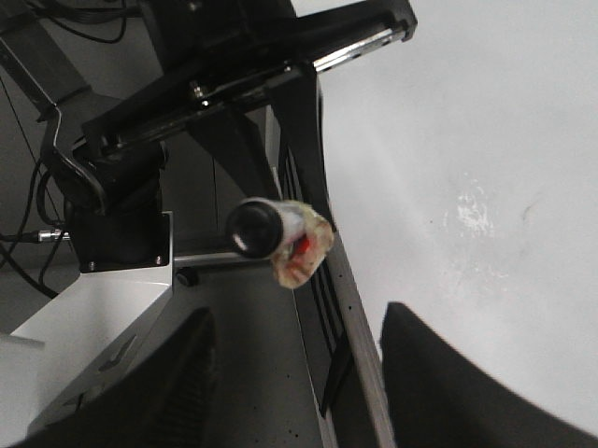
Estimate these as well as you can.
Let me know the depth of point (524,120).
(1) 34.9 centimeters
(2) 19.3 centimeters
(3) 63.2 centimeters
1
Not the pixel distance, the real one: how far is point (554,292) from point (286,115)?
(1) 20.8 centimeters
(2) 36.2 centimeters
1
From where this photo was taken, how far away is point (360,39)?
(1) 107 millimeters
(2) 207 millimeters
2
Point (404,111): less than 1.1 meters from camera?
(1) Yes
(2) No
1
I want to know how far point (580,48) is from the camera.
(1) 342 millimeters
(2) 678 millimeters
1
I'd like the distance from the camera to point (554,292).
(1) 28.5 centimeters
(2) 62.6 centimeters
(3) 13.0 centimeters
1
